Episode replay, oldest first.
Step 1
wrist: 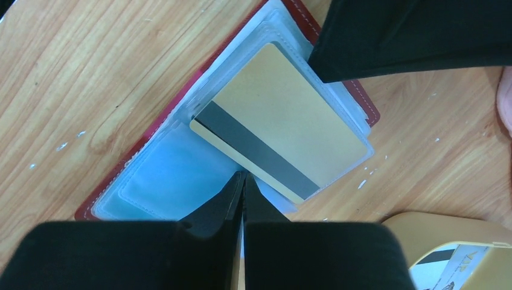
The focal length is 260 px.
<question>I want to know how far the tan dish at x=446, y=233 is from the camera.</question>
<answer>7.5 inches</answer>
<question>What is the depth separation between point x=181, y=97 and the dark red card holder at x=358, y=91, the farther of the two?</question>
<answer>1.2 inches</answer>
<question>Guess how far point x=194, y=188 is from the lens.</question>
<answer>5.9 inches</answer>
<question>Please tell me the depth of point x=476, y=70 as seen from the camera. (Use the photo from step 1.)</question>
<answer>7.3 inches</answer>
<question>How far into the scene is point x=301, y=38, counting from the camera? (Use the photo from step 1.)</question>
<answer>5.2 inches</answer>
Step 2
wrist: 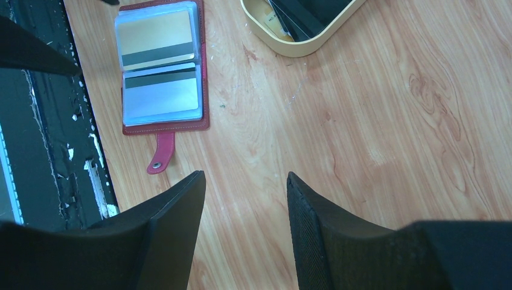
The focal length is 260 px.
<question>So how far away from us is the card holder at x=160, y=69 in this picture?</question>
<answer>11.7 inches</answer>
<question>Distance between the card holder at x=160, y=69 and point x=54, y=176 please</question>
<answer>7.3 inches</answer>
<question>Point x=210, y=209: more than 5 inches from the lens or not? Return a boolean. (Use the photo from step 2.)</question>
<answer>true</answer>
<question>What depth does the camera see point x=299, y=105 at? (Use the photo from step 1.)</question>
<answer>5.0 inches</answer>
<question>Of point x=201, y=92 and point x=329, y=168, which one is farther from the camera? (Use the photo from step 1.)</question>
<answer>point x=329, y=168</answer>
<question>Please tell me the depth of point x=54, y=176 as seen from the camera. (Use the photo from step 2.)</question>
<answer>12.3 inches</answer>
